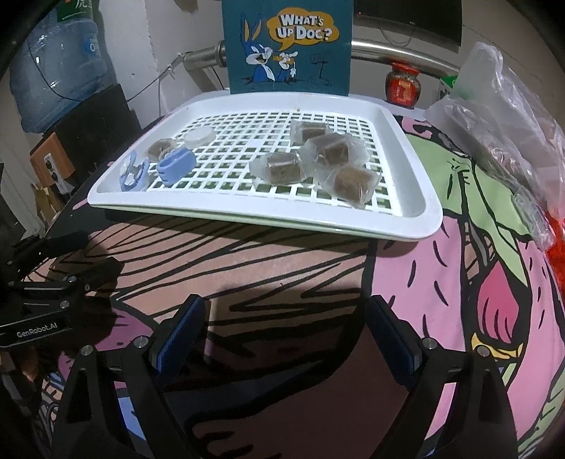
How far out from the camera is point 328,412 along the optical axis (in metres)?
0.081

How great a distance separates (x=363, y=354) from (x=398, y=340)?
0.036m

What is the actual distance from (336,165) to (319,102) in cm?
18.1

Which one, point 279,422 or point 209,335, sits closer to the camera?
point 279,422

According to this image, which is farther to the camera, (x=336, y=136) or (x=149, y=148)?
(x=149, y=148)

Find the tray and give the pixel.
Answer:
(417,212)

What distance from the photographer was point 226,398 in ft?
0.285

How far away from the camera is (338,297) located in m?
0.122

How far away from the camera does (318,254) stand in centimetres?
14.1

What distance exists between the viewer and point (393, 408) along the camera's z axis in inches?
2.98

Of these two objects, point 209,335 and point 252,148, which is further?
point 252,148

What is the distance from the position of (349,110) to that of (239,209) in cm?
25.1

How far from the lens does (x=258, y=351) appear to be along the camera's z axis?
0.342ft

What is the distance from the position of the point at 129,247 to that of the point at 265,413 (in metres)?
0.164

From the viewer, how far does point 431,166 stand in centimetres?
20.6

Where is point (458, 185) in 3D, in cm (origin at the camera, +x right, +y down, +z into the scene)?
(19.4, -5.7, 17.8)

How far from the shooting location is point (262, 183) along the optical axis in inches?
6.73

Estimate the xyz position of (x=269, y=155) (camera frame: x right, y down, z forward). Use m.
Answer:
(-0.011, -0.065, 0.164)
